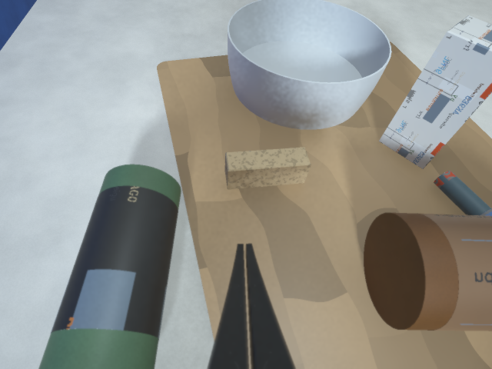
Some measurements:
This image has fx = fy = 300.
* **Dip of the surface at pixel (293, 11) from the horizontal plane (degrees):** 88
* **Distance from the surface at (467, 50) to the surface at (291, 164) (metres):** 0.123
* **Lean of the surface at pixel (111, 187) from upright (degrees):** 63
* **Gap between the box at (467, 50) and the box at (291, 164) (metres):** 0.080
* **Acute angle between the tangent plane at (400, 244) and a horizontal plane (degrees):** 90
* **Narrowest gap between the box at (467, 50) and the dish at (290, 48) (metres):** 0.028
